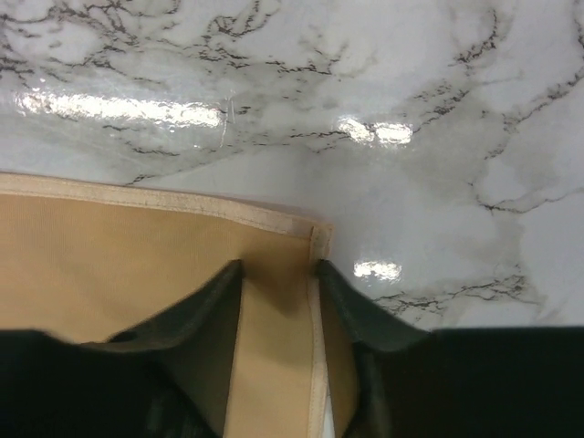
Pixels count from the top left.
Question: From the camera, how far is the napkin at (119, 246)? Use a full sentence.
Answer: The napkin at (119, 246) appears at a camera distance of 15.1cm.

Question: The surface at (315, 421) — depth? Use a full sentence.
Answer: From the look of it, the surface at (315, 421) is 18.0cm from the camera.

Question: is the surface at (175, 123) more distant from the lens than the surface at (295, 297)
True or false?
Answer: false

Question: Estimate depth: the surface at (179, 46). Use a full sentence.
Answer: From the viewpoint of this photo, the surface at (179, 46) is 12.6cm away.

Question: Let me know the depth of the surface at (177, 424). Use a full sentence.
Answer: The surface at (177, 424) sits 7.0cm from the camera.

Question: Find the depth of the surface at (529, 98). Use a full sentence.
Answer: The z-distance from the camera to the surface at (529, 98) is 13.0cm.

